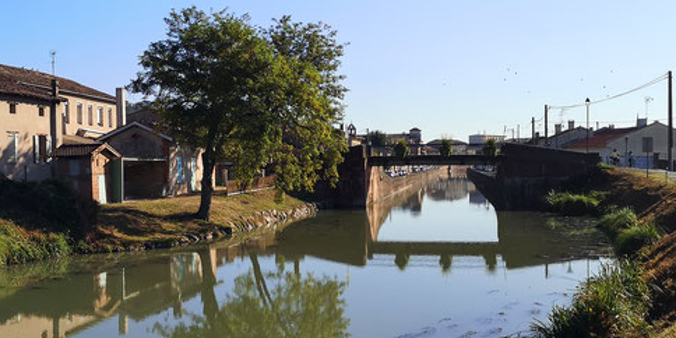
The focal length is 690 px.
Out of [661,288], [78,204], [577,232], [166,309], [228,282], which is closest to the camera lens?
[661,288]

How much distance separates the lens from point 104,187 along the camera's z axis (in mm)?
32302

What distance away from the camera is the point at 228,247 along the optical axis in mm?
29867

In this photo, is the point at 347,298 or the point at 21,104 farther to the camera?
the point at 21,104

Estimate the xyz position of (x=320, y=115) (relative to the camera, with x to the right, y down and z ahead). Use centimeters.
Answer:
(-85, -247, 3170)

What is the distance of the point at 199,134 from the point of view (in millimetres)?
31554

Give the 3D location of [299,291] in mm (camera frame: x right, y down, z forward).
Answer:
(-1168, 3652, 20413)

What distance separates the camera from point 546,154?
5004 cm

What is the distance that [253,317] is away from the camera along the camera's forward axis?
16585mm

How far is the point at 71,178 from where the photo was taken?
3070 centimetres

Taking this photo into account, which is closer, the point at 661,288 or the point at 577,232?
the point at 661,288

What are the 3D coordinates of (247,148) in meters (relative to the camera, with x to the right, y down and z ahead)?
(-4.19, -0.94, 31.50)

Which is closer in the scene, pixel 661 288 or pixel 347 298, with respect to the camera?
pixel 661 288

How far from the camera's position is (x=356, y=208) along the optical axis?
175ft

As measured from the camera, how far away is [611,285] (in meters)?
12.7

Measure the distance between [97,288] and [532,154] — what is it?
3771cm

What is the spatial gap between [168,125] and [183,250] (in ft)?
23.4

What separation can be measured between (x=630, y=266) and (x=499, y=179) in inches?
1544

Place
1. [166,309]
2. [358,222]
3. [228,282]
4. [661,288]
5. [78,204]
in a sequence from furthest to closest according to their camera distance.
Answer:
[358,222], [78,204], [228,282], [166,309], [661,288]

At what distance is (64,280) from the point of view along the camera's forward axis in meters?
20.4

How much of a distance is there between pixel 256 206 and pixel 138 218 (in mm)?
12013

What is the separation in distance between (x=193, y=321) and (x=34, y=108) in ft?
67.7

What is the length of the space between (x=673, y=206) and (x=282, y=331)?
53.9 feet
